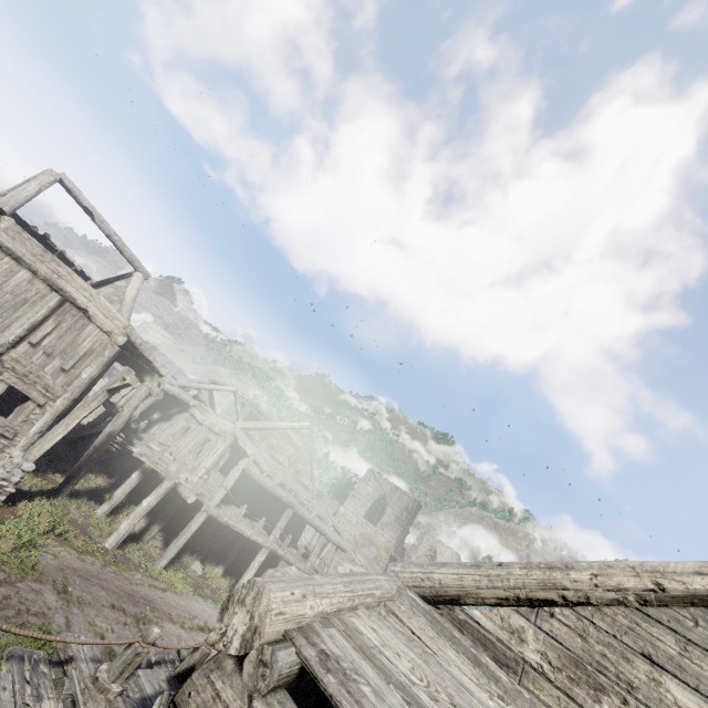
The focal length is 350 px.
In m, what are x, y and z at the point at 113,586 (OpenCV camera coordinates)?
(-6.93, 6.71, 10.20)

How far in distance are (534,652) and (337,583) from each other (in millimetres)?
2310

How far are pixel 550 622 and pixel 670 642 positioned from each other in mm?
1015

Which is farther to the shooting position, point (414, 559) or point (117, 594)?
point (414, 559)

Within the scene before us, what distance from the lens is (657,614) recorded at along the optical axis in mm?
3516

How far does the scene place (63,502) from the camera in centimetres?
1258

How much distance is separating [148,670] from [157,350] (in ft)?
249

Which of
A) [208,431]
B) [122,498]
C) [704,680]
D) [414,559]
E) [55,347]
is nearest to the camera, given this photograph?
[704,680]

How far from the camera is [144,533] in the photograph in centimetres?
1516

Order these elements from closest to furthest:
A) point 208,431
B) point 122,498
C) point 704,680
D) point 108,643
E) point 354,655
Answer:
1. point 354,655
2. point 704,680
3. point 108,643
4. point 122,498
5. point 208,431

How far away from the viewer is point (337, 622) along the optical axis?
117 inches

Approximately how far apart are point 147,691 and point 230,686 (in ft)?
14.2

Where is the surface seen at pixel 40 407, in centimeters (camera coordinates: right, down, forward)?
(-1037, 177, 1170)

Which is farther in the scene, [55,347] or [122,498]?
[122,498]

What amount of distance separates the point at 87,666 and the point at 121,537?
948 centimetres

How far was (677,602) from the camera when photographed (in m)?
3.49

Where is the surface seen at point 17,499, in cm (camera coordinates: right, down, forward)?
(-1022, 441, 1074)

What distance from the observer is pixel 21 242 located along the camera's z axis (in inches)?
418

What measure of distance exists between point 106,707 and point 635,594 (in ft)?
20.1

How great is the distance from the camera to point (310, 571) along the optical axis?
66.7 feet

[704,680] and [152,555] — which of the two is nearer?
[704,680]

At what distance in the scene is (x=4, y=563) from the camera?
7883 millimetres

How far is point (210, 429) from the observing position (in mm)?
18656
